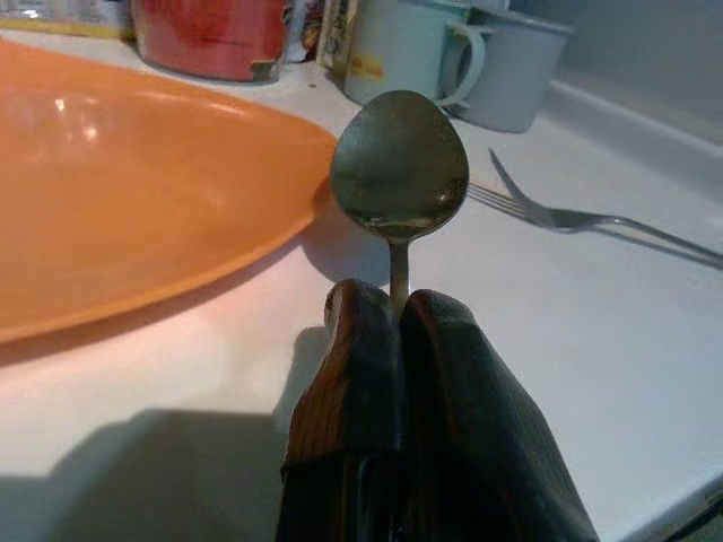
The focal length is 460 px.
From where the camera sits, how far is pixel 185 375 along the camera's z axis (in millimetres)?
114

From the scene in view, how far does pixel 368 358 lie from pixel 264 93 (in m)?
0.308

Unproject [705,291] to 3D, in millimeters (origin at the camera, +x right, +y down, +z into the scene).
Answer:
(160, 9, 214)

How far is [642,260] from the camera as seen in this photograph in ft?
0.741

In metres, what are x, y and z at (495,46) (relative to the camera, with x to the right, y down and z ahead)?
(0.096, -0.169, 0.340)

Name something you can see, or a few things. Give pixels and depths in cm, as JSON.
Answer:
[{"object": "spoon", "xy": [400, 169], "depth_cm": 14.0}]

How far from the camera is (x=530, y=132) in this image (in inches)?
14.94

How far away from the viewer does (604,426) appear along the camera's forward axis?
0.132m

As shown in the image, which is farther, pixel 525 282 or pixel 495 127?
pixel 495 127

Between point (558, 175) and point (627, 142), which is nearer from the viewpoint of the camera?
point (558, 175)

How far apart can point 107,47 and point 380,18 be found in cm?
20.8

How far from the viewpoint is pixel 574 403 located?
13.6cm

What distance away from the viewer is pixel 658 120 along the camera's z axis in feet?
1.162

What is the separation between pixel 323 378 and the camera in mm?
71

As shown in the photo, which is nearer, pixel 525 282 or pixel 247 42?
pixel 525 282

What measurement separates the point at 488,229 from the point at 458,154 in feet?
0.284

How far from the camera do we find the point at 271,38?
1.077 feet

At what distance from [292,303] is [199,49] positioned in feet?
0.822
